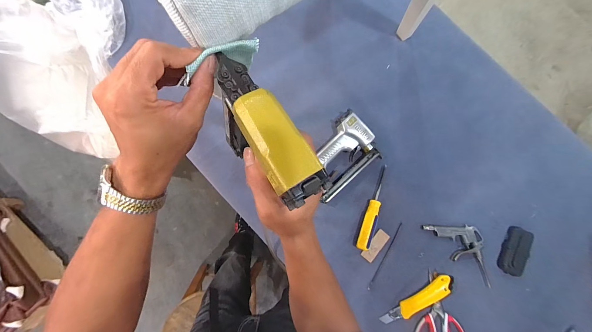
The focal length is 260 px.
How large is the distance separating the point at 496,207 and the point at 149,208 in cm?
71.4

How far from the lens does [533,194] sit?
24.27 inches

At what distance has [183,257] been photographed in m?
1.27

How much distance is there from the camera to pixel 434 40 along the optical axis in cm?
68.6

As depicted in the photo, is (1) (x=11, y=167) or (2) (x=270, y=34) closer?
(2) (x=270, y=34)

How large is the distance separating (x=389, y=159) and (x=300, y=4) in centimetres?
46.0

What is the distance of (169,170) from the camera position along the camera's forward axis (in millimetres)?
242

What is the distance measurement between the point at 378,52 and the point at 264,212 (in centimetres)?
59.7

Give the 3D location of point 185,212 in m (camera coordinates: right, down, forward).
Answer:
(-0.559, 0.235, 1.298)

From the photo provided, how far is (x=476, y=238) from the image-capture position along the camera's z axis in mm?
589

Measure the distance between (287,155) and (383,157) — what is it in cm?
46.0

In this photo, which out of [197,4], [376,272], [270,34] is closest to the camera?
[197,4]

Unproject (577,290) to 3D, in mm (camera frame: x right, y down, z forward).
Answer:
(634, 281, 577)

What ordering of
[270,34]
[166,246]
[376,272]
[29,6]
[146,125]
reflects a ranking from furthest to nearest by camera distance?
1. [166,246]
2. [29,6]
3. [270,34]
4. [376,272]
5. [146,125]

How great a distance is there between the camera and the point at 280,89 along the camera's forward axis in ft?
2.10

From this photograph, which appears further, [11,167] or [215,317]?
[11,167]

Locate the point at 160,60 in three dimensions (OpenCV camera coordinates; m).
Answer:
(-0.102, -0.080, 0.193)

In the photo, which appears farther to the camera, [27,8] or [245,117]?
[27,8]

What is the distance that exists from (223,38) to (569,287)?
859mm

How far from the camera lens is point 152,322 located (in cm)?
122.2

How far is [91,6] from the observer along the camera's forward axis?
597 mm

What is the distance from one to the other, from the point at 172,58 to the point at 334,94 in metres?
0.51

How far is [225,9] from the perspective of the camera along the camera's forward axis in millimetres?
195
